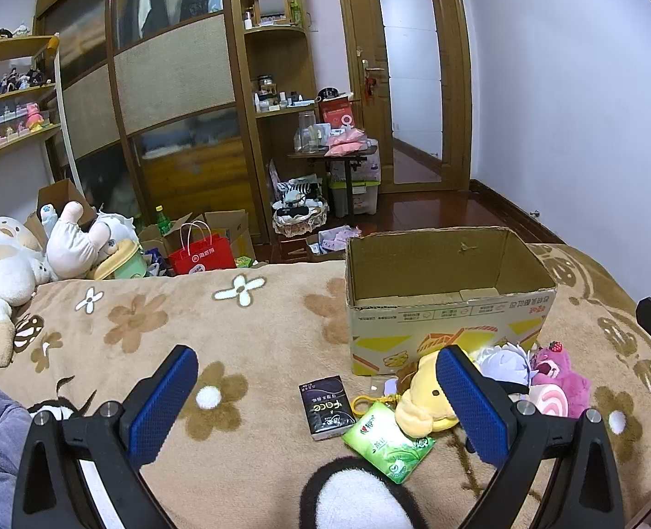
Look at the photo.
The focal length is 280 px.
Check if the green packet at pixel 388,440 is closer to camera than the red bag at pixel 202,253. yes
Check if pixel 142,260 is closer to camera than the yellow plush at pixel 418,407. no
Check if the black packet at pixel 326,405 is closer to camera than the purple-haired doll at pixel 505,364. no
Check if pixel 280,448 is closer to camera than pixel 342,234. yes
